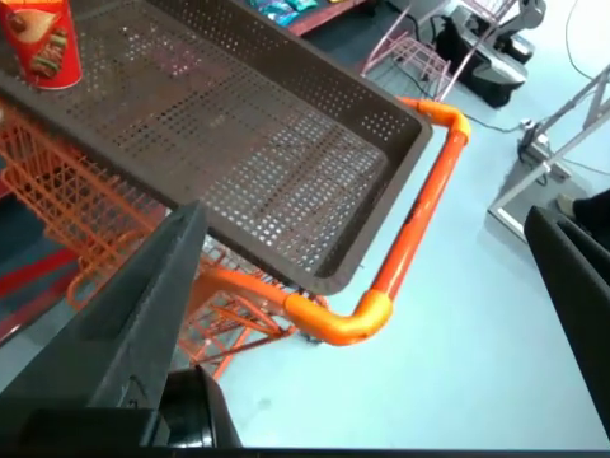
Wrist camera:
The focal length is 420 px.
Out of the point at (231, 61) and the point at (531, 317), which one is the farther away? The more distant is the point at (531, 317).
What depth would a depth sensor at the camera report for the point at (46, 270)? Close to 1.10m.
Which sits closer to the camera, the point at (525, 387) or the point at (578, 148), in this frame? It looks like the point at (525, 387) is nearer.
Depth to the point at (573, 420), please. About 1.44m.
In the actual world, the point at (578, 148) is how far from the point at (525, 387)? Roughly 1.61m.
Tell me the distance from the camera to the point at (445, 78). Close to 2.19m.
